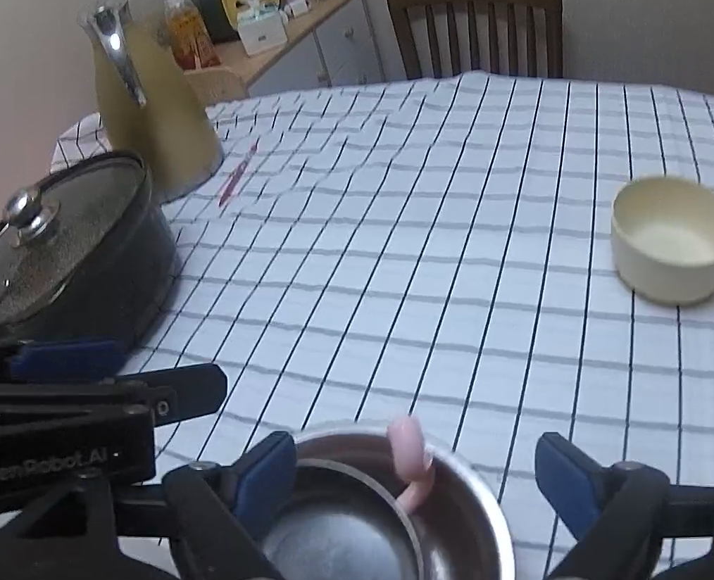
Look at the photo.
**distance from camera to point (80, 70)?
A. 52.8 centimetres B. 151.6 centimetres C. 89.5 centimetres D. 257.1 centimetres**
C.

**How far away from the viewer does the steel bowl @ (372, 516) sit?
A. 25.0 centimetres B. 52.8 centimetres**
A.

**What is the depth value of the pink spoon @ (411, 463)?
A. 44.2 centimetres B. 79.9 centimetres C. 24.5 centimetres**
C.

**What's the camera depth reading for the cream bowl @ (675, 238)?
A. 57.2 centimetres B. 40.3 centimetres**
B.

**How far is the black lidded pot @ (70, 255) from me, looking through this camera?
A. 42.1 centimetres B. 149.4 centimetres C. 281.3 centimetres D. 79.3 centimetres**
A.

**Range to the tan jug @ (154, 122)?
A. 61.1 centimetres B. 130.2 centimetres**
A.

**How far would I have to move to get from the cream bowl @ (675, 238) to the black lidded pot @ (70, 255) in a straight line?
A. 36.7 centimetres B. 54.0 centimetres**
B.

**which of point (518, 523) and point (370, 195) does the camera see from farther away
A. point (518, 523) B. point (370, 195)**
B.

